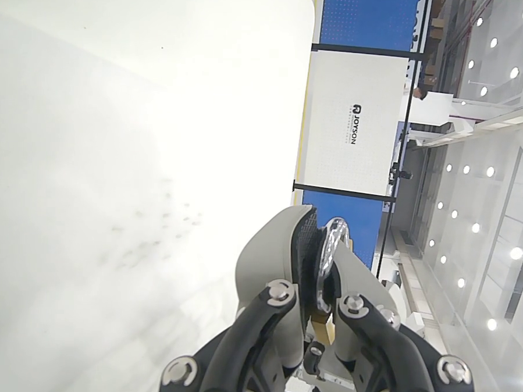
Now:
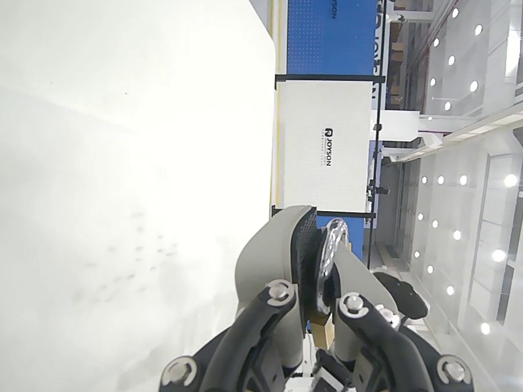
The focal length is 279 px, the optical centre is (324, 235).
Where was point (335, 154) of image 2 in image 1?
[361, 133]
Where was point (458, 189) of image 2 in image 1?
[484, 180]
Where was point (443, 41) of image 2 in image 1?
[486, 21]
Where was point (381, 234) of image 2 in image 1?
[398, 219]
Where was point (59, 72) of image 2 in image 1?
[95, 19]
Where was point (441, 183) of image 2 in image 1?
[467, 173]
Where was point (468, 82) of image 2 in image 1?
[508, 68]
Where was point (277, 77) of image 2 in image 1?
[313, 45]
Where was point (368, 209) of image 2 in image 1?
[388, 193]
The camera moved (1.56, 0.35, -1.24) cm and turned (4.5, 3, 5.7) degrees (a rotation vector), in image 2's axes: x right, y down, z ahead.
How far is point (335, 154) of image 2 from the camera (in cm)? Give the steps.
Match in image 1: (361, 133)
Lens distortion: small
Corrected for the turn = (361, 133) rotated by (-4.5, -3, -5.7) degrees = (337, 155)
Disparity in x = 337 − 335 = 2 px, too small to triangulate
Depth ≈ 295.8 cm
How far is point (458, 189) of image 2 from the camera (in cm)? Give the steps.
Match in image 1: (484, 180)
Lens distortion: small
Corrected for the turn = (484, 180) rotated by (-4.5, -3, -5.7) degrees = (458, 189)
Disparity in x = 458 − 458 = 0 px, too small to triangulate
Depth ≈ 966.5 cm
